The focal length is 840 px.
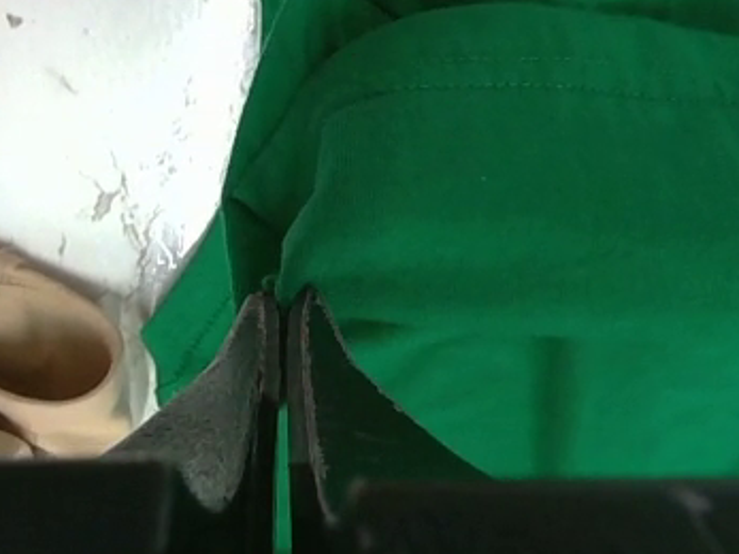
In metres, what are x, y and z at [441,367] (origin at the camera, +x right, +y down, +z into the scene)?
(0.022, 0.028, 0.272)

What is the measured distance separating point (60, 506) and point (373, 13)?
19.0 cm

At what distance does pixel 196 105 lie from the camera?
0.783ft

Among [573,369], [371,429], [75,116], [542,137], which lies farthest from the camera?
[573,369]

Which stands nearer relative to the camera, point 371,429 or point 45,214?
point 371,429

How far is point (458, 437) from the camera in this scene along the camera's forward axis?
285mm

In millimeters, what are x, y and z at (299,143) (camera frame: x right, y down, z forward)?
(-17, -33, 202)

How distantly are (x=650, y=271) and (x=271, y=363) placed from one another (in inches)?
5.14

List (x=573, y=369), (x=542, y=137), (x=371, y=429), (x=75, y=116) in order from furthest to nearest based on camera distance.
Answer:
(x=573, y=369)
(x=75, y=116)
(x=542, y=137)
(x=371, y=429)

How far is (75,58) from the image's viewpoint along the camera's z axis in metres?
0.23

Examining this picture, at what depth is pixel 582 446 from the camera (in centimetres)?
27.5

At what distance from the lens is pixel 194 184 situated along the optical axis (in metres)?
0.25

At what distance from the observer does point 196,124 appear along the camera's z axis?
0.24 m

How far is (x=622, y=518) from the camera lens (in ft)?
0.11

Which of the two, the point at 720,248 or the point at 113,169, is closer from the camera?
the point at 720,248

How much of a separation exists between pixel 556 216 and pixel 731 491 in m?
0.17

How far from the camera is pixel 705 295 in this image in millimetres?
215

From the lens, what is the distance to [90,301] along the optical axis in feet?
0.86

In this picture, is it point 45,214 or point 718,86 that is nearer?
point 718,86

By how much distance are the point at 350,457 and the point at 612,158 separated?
0.15 metres

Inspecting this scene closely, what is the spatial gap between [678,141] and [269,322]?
0.422 ft

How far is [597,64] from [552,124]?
0.02 metres

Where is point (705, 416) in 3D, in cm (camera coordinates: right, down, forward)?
(10.2, 4.2, 26.9)
